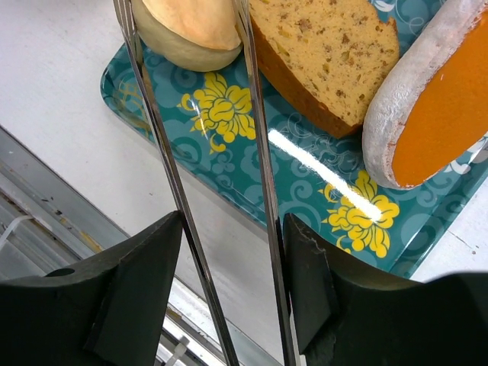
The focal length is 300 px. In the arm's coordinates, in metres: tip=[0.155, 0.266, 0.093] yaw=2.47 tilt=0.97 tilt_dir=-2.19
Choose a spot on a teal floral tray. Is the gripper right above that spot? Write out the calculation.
Teal floral tray: pixel (221, 114)
Going straight down, the gripper lands at: (244, 217)
Offset right in the picture ≈ -0.018 m
Offset up in the picture ≈ 0.077 m
Picture right, in the arm's axes = (cos(yaw), sin(yaw)) = (cos(2.47), sin(2.47)) = (-0.783, 0.622)
Picture up, in the arm's axes = (-sin(yaw), cos(yaw)) = (-0.622, -0.783)
Move = offset right × picture right + offset up × picture up = -0.018 × (-0.783, 0.622) + 0.077 × (-0.622, -0.783) = (-0.034, -0.071) m
Target = tip + move = (0.155, 0.266) + (-0.034, -0.071) = (0.121, 0.195) m
Distance to move = √((-0.034)² + (-0.071)²) = 0.079 m
Lined up (within 0.02 m)? 0.079 ≥ 0.02, so no
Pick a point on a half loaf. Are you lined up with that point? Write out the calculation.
Half loaf: pixel (435, 114)
Going straight down, the gripper lands at: (244, 217)
Offset right in the picture ≈ 0.114 m
Offset up in the picture ≈ 0.060 m
Picture right, in the arm's axes = (cos(yaw), sin(yaw)) = (cos(2.47), sin(2.47)) = (-0.783, 0.622)
Picture up, in the arm's axes = (-sin(yaw), cos(yaw)) = (-0.622, -0.783)
Move = offset right × picture right + offset up × picture up = 0.114 × (-0.783, 0.622) + 0.060 × (-0.622, -0.783) = (-0.127, 0.024) m
Target = tip + move = (0.155, 0.266) + (-0.127, 0.024) = (0.028, 0.290) m
Distance to move = √((-0.127)² + 0.024²) = 0.129 m
Lined up (within 0.02 m)? 0.129 ≥ 0.02, so no
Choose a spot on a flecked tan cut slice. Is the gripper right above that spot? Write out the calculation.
Flecked tan cut slice: pixel (321, 54)
Going straight down, the gripper lands at: (244, 217)
Offset right in the picture ≈ 0.052 m
Offset up in the picture ≈ 0.104 m
Picture right, in the arm's axes = (cos(yaw), sin(yaw)) = (cos(2.47), sin(2.47)) = (-0.783, 0.622)
Picture up, in the arm's axes = (-sin(yaw), cos(yaw)) = (-0.622, -0.783)
Move = offset right × picture right + offset up × picture up = 0.052 × (-0.783, 0.622) + 0.104 × (-0.622, -0.783) = (-0.105, -0.049) m
Target = tip + move = (0.155, 0.266) + (-0.105, -0.049) = (0.050, 0.217) m
Distance to move = √((-0.105)² + (-0.049)²) = 0.116 m
Lined up (within 0.02 m)? 0.116 ≥ 0.02, so no
